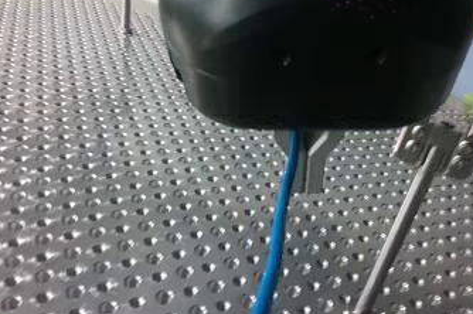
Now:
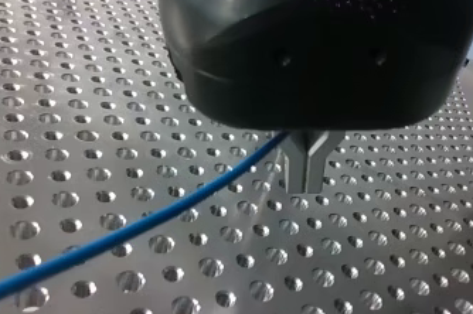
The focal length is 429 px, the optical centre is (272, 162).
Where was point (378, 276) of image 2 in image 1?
out of view
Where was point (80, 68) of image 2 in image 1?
[141, 263]
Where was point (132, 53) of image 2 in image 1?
[190, 218]
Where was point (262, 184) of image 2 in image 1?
out of view
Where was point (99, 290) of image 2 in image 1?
out of view
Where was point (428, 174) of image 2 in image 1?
out of view
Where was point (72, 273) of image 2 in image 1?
out of view
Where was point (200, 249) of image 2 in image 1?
out of view
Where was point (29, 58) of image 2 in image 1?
[93, 261]
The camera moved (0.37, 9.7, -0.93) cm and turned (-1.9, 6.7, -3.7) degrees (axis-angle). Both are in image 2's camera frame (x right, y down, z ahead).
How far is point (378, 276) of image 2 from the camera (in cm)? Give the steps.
In image 1: out of view, so can't triangulate
Depth by eye ≈ 17.9 cm
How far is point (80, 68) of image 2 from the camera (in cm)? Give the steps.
In image 1: (141, 263)
Lens distortion: small
Corrected for the turn = (141, 263) rotated by (1.9, -6.7, 3.7) degrees = (79, 242)
Disparity in y = 242 - 68 = 174 px
Pixels from centre = 242 - 162 = 80 px
Depth = (focal length × move down - pixels from centre × move ahead) / disparity = (429 × 9.7 - 80 × (-0.93)) / 174 = (4161.3 - (-74.4)) / 174 = 4235.7 / 174 = 24.3 cm
